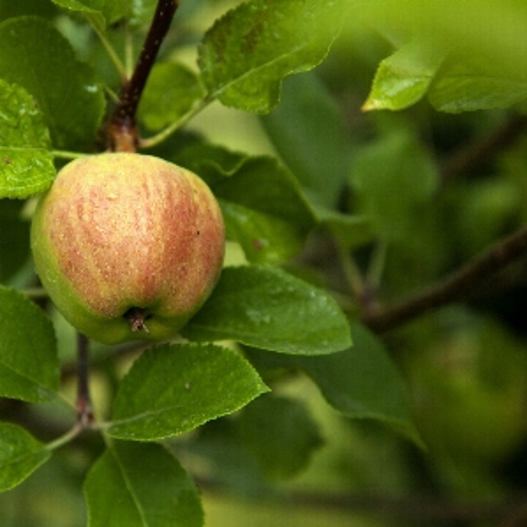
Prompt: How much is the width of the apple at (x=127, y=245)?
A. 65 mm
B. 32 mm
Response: A

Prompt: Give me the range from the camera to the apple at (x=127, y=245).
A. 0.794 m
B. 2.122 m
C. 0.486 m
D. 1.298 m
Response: C

